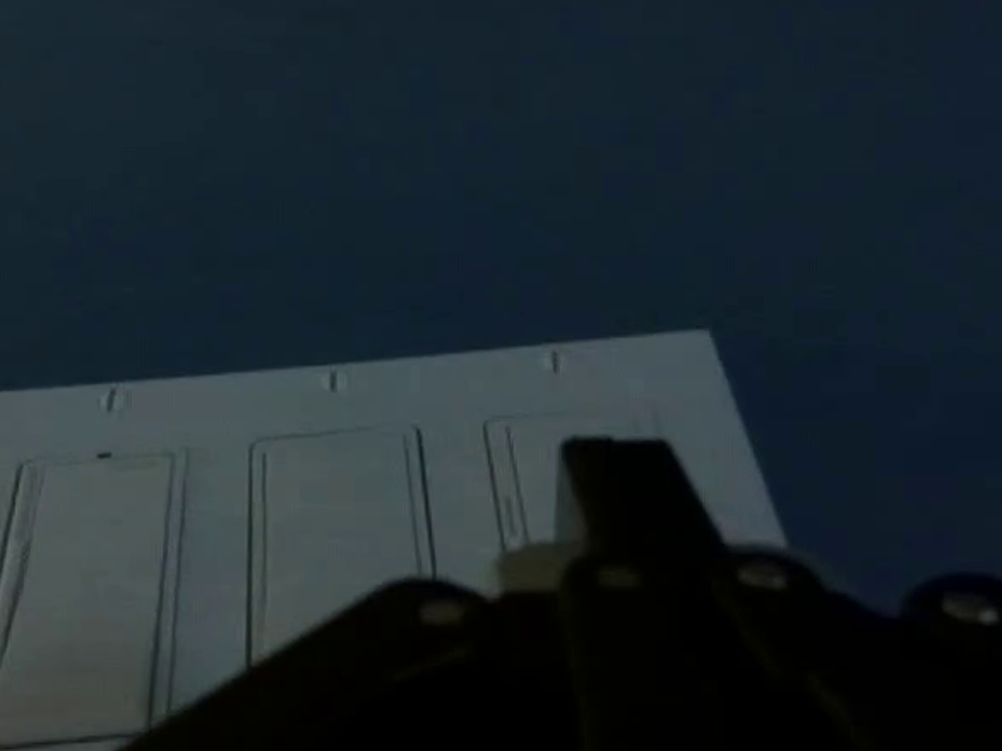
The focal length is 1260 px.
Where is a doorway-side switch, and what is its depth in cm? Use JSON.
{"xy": [339, 484], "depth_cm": 24.1}
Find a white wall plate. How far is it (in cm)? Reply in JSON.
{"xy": [172, 513], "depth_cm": 23.8}
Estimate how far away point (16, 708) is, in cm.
21.1
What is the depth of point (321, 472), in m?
0.243
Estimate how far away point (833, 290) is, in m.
0.274
